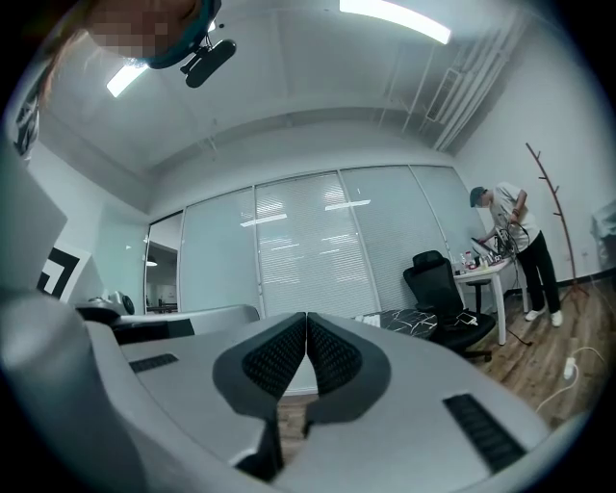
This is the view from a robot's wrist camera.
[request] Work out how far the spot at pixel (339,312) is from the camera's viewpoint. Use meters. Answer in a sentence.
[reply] The estimated depth of the spot at pixel (339,312) from the camera is 1.26 m.
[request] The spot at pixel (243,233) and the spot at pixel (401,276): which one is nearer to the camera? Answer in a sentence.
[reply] Out of the spot at pixel (243,233) and the spot at pixel (401,276), closest to the camera is the spot at pixel (401,276).
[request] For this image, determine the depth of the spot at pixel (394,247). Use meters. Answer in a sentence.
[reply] The distance from the camera to the spot at pixel (394,247) is 1.39 m.
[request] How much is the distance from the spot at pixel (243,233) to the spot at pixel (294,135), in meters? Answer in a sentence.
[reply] Between the spot at pixel (243,233) and the spot at pixel (294,135), the distance is 1.68 m.
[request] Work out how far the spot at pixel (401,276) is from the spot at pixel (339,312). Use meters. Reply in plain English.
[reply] Straight-line distance, the spot at pixel (401,276) to the spot at pixel (339,312): 0.73 m.
